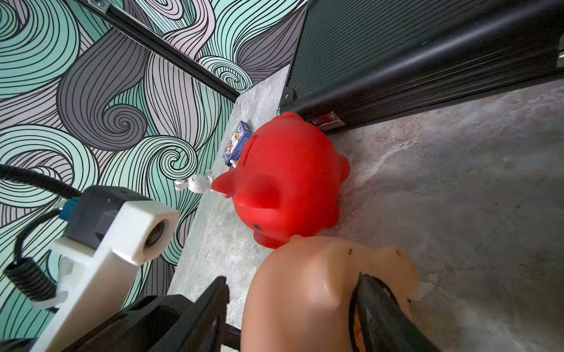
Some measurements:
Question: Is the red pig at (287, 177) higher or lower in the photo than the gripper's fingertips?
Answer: higher

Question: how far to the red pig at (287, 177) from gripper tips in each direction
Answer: left 0.1 cm, then up 1.4 cm, then forward 8.1 cm

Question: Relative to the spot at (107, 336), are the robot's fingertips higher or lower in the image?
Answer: higher

